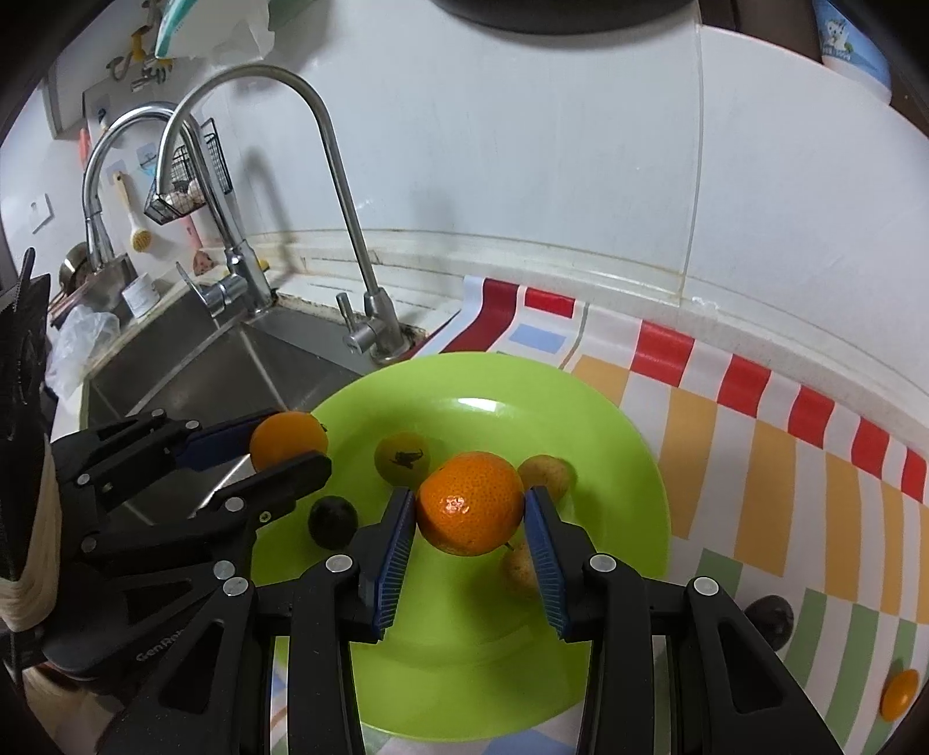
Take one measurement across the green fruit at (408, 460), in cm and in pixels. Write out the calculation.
Physical size ≈ 2.9 cm
Endpoints: (374, 452), (429, 465)
Size in pixels = √((429 - 374)² + (465 - 452)²) = 57 px
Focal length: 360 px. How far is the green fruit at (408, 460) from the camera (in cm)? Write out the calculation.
Depth = focal length · physical size / size in pixels = 360 · 2.9 / 57 = 18.3 cm
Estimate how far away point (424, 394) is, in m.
0.23
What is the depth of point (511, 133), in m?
0.21
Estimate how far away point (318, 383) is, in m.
0.30
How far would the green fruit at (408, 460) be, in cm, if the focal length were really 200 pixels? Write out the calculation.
Depth = focal length · physical size / size in pixels = 200 · 2.9 / 57 = 10.2 cm
